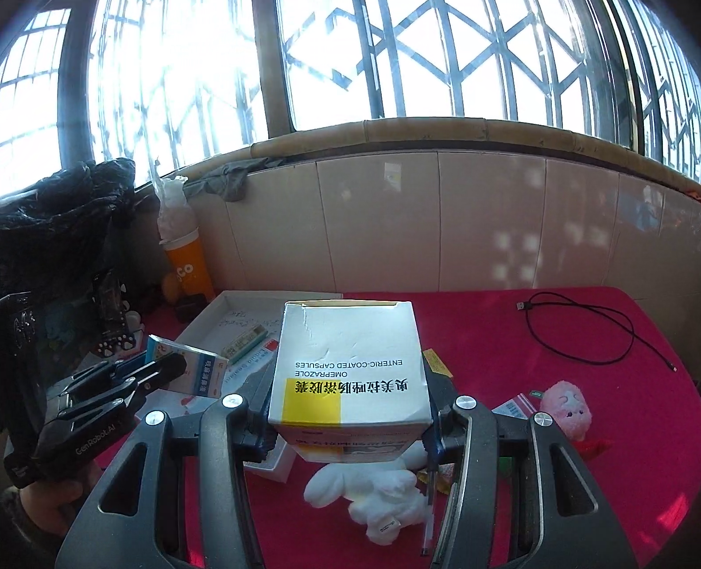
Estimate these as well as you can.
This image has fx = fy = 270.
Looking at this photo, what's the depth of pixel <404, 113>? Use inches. 21 in
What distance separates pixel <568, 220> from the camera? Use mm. 374 mm
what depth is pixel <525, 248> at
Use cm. 42 cm
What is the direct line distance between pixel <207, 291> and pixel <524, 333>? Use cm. 60 cm
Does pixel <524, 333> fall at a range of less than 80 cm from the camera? Yes
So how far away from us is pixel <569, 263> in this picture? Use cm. 41 cm
